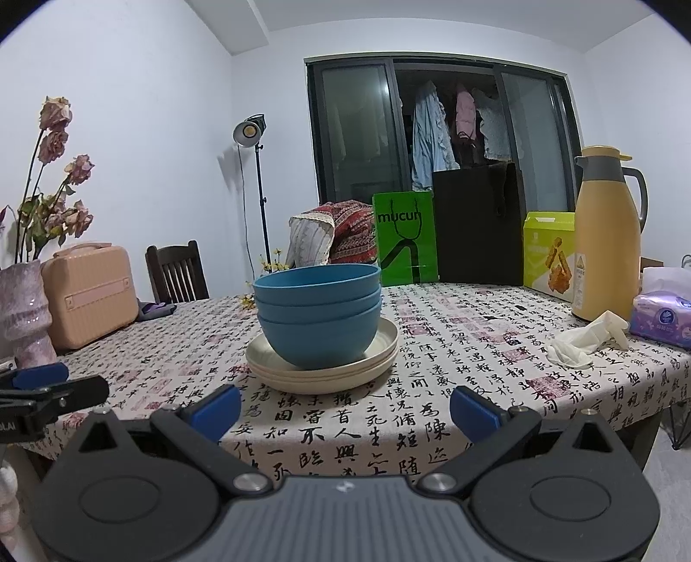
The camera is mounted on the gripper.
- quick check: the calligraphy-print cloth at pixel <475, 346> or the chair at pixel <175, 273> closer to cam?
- Looks like the calligraphy-print cloth.
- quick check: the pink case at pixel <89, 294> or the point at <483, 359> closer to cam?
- Looks like the point at <483, 359>.
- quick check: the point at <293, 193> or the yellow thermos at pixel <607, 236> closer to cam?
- Looks like the yellow thermos at pixel <607, 236>.
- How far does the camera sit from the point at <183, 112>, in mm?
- Roughly 1420 mm.
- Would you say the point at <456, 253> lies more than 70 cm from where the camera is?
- yes
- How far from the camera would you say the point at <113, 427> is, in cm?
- Depth: 6.6 cm.
